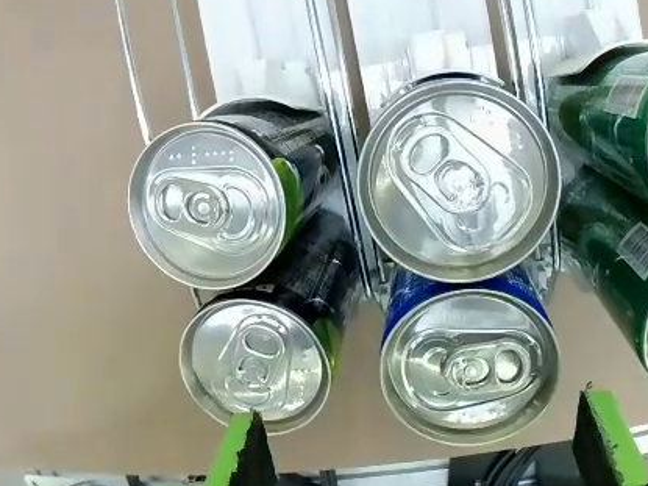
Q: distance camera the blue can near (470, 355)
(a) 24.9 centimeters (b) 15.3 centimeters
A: (b)
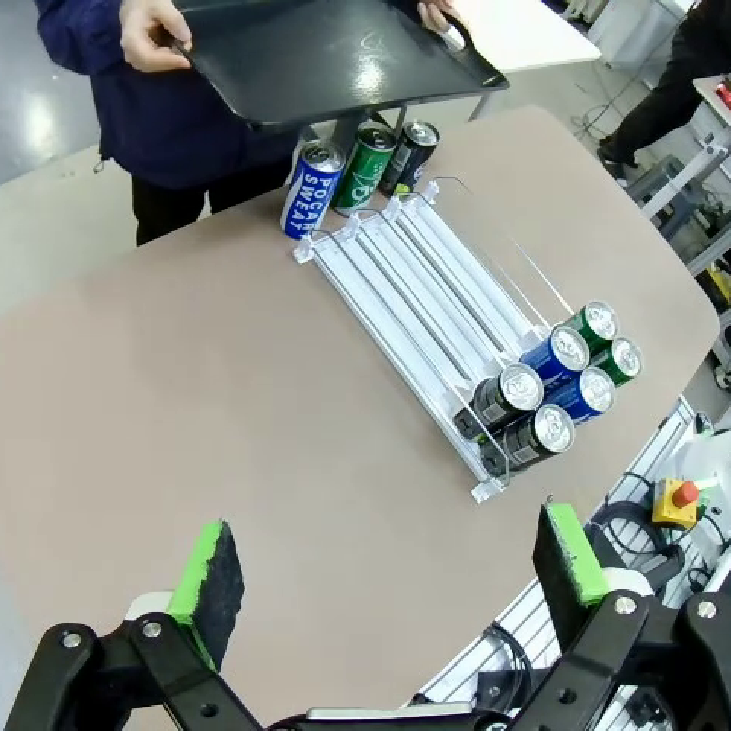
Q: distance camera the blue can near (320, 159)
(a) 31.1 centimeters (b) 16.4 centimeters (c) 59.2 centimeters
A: (c)
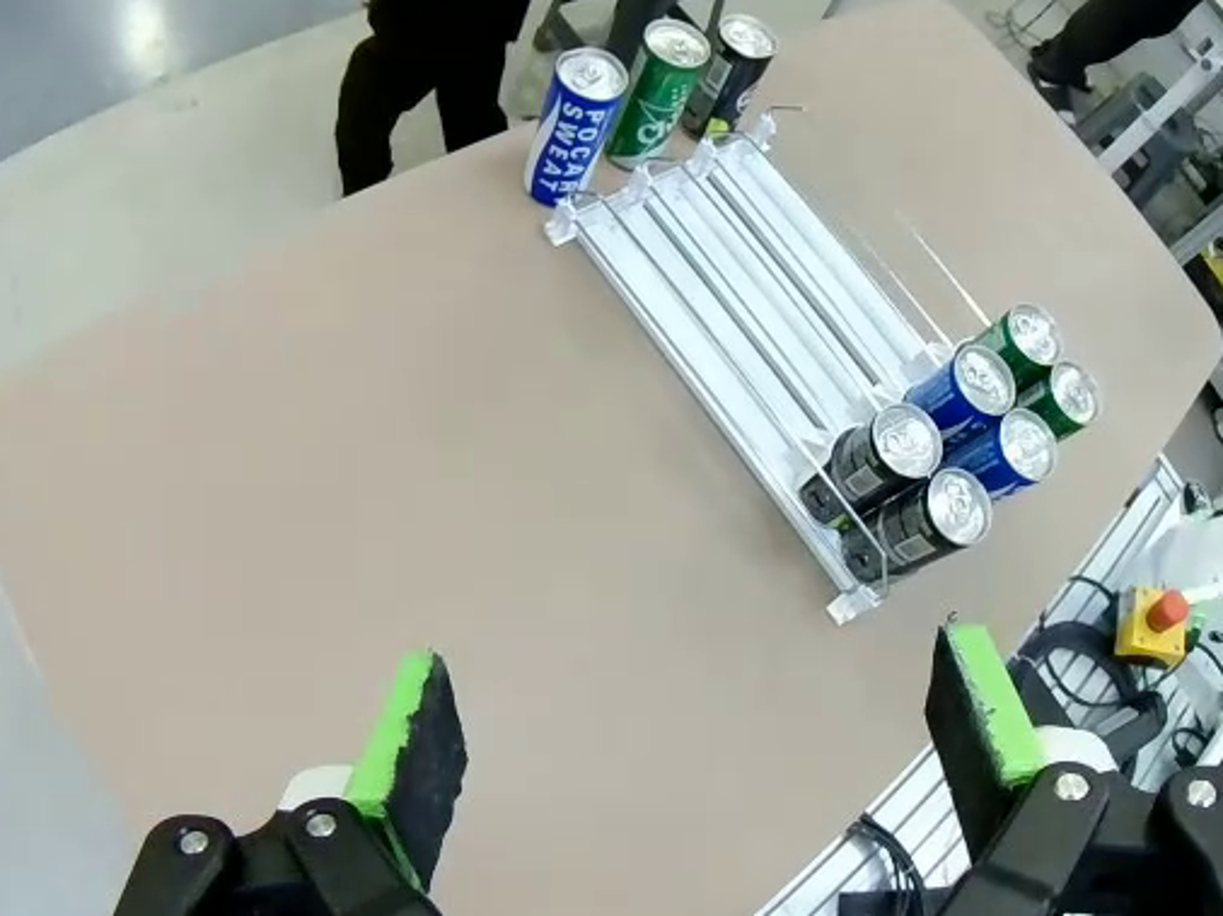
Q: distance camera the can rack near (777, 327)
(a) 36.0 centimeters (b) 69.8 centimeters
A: (b)
